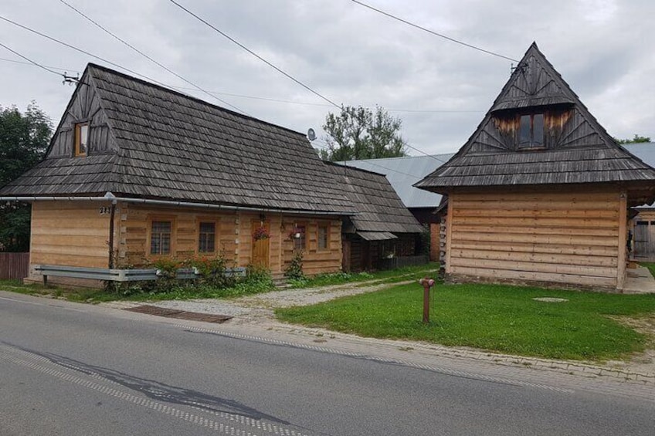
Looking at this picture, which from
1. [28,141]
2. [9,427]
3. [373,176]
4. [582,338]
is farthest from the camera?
[373,176]

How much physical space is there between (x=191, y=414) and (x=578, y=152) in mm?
16342

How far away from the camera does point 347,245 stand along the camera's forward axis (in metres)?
26.0

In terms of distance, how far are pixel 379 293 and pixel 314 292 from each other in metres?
2.54

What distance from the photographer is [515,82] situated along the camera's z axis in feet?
62.6

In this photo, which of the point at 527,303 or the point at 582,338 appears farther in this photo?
the point at 527,303

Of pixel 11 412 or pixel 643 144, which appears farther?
pixel 643 144

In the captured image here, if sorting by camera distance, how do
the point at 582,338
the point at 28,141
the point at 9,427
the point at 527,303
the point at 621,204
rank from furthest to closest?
the point at 28,141, the point at 621,204, the point at 527,303, the point at 582,338, the point at 9,427

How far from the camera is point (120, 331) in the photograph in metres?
9.84

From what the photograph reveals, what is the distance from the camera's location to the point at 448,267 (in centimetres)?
1961

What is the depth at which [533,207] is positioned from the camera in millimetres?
17906

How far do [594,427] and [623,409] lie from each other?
0.93 meters

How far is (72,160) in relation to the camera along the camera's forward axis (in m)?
17.7

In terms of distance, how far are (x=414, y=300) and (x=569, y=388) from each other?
7.35 m

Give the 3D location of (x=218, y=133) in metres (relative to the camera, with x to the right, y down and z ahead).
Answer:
(-4.57, -3.55, 21.59)

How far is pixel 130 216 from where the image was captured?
51.2 ft

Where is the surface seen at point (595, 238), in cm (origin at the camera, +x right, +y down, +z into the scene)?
(888, 69, 1695)

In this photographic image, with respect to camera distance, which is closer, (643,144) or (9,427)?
(9,427)

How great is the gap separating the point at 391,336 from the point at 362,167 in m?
37.4

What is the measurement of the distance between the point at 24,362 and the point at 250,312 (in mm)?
6134

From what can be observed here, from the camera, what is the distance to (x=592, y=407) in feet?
19.5

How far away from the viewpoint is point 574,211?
17234mm

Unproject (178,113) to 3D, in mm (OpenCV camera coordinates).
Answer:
(-5915, -4127, 20281)
